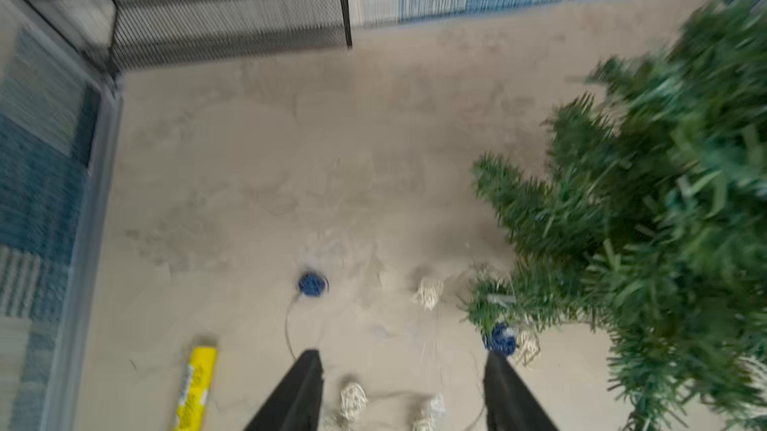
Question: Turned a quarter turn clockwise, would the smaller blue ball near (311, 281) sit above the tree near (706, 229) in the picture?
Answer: yes

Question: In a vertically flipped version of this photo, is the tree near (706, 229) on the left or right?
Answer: right

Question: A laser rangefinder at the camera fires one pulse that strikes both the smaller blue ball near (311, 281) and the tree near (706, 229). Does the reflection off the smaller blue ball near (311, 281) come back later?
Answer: yes

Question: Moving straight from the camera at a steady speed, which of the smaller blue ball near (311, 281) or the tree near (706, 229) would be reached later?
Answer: the smaller blue ball

